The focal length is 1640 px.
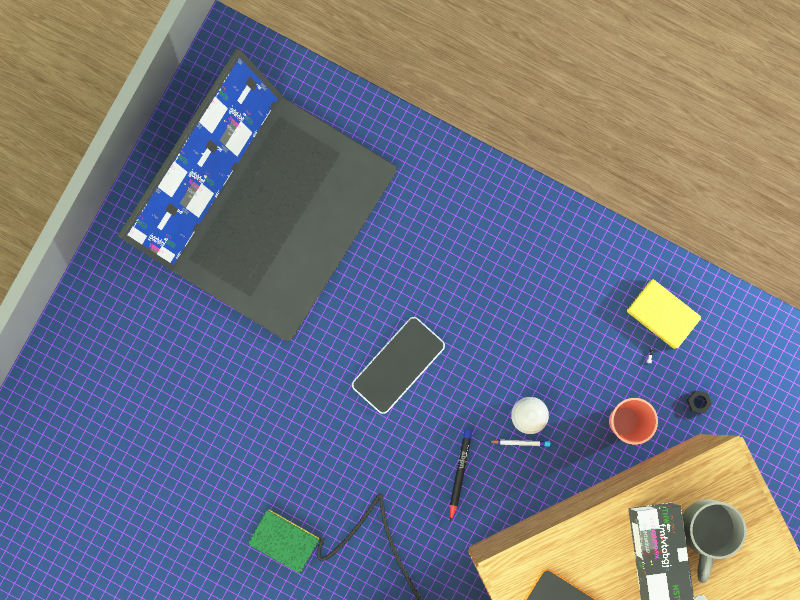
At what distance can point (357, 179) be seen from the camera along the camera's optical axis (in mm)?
2546

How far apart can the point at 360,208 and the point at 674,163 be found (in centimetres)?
112.8

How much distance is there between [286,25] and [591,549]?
163.7cm

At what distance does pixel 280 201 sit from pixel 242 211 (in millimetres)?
61

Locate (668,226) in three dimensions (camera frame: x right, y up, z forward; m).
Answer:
(0.565, 0.155, 3.449)

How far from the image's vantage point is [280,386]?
2.534 meters

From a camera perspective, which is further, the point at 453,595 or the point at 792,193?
the point at 792,193

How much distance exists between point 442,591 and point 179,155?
30.43 inches

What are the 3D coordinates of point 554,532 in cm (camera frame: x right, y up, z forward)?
(21.0, -31.6, 222.5)

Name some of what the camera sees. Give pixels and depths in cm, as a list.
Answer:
- pencil (521, 442): 252.1 cm
- cup (634, 421): 252.7 cm

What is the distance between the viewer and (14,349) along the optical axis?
2.495 meters

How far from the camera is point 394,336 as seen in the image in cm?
253.2

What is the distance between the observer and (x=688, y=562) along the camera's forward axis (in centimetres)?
214.2

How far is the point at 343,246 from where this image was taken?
253.8cm

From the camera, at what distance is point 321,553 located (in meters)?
2.515

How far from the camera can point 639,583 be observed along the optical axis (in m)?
2.211

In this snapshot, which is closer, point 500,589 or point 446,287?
point 500,589

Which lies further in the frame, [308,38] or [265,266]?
[308,38]
